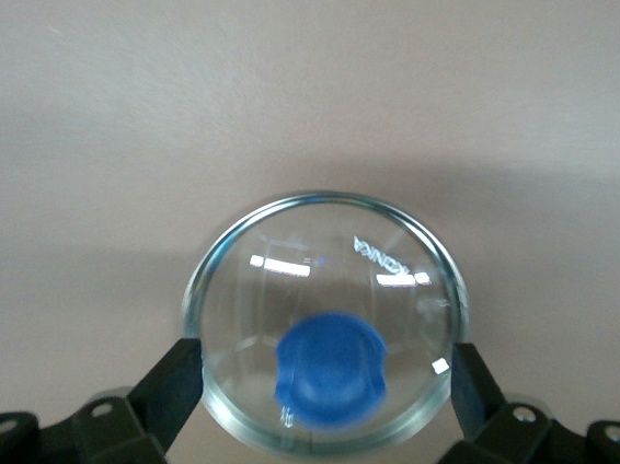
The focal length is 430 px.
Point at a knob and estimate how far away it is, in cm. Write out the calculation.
Position in the image: (330, 369)
Opposite edges: (329, 427), (332, 313)
Size in the image = sqrt((332 - 329)**2 + (427 - 313)**2) = 114 px
Real size ~ 5.9 cm
Distance = focal length * real size / size in the image = 430 * 5.9 / 114 = 22.3 cm
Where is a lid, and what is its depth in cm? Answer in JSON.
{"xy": [330, 256], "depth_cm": 25.8}
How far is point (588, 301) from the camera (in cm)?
27.9
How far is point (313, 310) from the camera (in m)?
0.26
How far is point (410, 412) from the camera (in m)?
0.28
